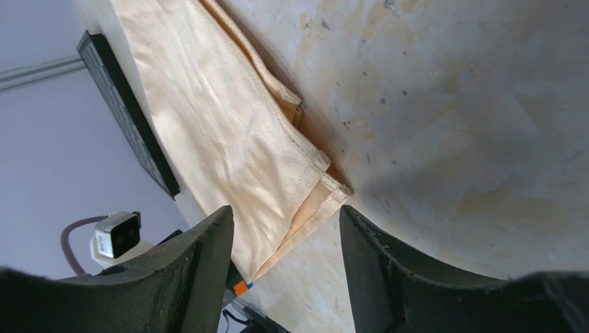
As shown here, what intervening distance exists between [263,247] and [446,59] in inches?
8.98

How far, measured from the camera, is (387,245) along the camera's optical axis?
0.301 feet

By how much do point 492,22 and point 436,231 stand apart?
3.09 inches

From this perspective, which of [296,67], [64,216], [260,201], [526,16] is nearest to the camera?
[526,16]

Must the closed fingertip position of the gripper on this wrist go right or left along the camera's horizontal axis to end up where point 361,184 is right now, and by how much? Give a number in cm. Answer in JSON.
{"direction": "right", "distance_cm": 3.6}

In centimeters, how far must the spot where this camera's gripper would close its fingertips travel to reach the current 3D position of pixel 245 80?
8.0

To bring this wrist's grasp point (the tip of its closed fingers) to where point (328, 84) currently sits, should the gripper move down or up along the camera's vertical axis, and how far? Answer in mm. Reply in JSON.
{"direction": "up", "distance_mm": 57}

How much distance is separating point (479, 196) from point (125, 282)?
0.338 feet

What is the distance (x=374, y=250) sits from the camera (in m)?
0.089

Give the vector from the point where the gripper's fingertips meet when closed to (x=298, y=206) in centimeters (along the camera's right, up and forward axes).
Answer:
(0.6, -0.3, 3.5)

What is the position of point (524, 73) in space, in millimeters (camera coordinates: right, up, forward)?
(57, 23, 74)

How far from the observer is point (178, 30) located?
220 millimetres

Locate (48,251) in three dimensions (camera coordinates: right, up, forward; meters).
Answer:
(-0.586, -0.198, 0.707)

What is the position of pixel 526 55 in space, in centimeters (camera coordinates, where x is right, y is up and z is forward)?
(5.6, 2.7, 7.2)

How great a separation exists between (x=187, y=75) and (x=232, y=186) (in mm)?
101

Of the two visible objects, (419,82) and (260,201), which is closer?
(419,82)

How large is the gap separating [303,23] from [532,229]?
0.111 meters

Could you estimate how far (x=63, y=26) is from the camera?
671 millimetres

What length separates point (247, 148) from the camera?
20.6 cm

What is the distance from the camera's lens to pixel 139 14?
24.7cm

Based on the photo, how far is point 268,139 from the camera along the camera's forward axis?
0.172 metres

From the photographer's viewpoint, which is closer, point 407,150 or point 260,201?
point 407,150

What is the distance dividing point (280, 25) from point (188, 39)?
10.5 cm

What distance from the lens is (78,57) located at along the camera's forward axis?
31.05 inches

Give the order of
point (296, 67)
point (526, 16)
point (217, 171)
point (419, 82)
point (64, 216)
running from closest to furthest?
point (526, 16)
point (419, 82)
point (296, 67)
point (217, 171)
point (64, 216)

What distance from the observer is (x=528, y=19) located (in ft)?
0.224
